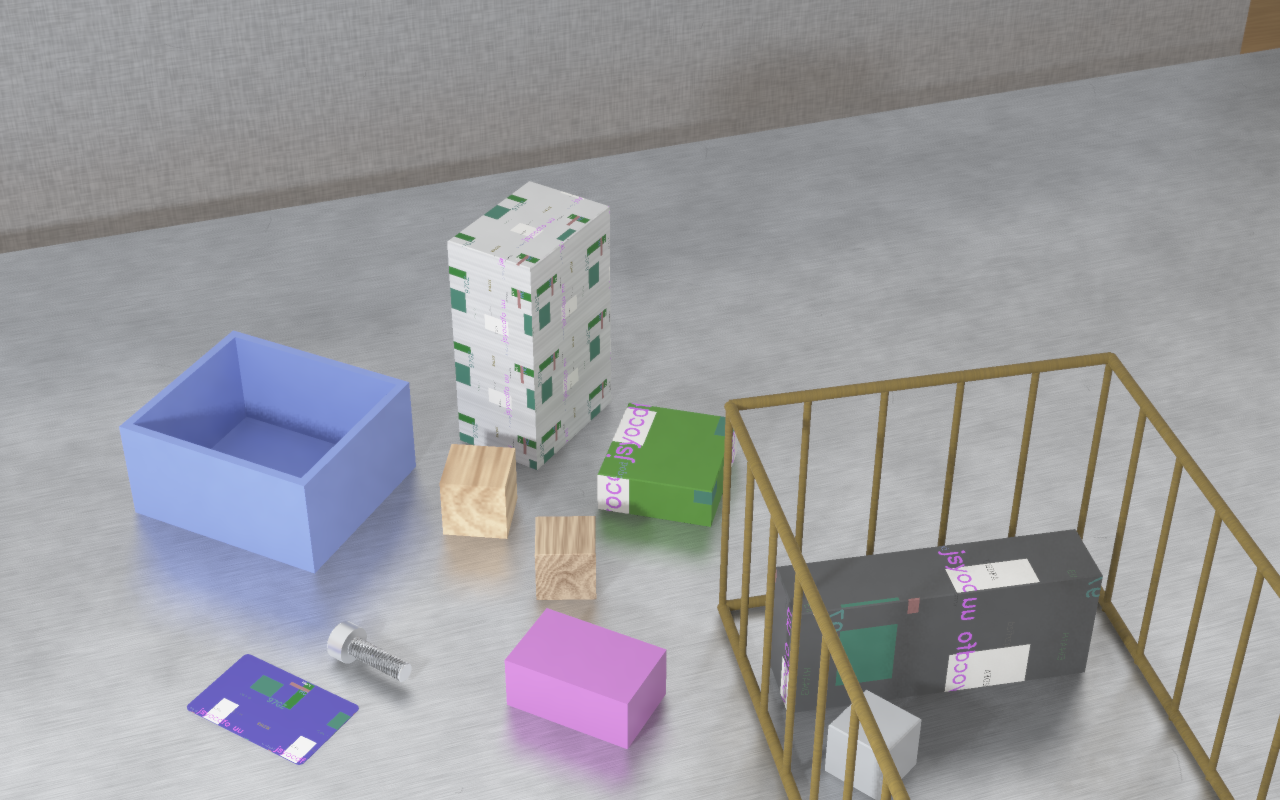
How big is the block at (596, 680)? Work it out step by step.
Real size ~ 8.8 cm
Edges: (513, 650), (658, 703)
Apparent size = sqrt((658 - 513)**2 + (703 - 650)**2) = 154 px
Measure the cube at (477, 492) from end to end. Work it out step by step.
Real size ~ 5.8 cm
Edges: (475, 536), (481, 446)
Apparent size = sqrt((481 - 475)**2 + (536 - 446)**2) = 90 px
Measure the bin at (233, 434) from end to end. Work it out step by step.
Real size ~ 16.8 cm
Edges: (144, 405), (394, 488)
Apparent size = sqrt((394 - 144)**2 + (488 - 405)**2) = 263 px
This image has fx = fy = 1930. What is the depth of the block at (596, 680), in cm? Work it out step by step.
Depth = focal length * real size / apparent size = 1930 * 8.8 / 154 = 110.3 cm
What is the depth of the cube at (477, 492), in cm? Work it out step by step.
Depth = focal length * real size / apparent size = 1930 * 5.8 / 90 = 124.4 cm
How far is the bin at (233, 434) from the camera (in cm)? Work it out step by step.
Depth = focal length * real size / apparent size = 1930 * 16.8 / 263 = 123.3 cm
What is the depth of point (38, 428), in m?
1.33
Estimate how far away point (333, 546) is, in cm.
122.0
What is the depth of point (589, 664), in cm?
109.0
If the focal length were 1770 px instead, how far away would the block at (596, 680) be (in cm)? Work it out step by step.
Depth = focal length * real size / apparent size = 1770 * 8.8 / 154 = 101.1 cm
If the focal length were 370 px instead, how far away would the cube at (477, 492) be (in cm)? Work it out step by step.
Depth = focal length * real size / apparent size = 370 * 5.8 / 90 = 23.8 cm
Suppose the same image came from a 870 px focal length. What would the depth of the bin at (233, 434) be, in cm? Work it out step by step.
Depth = focal length * real size / apparent size = 870 * 16.8 / 263 = 55.6 cm
